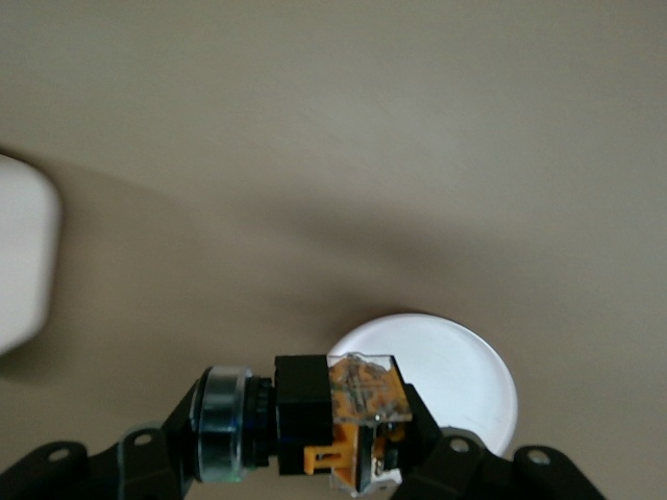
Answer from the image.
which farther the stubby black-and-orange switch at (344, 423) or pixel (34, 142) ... pixel (34, 142)
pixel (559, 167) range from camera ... 35.1 centimeters
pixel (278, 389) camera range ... 12.4 centimeters
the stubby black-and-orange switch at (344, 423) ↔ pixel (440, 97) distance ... 31.3 centimeters
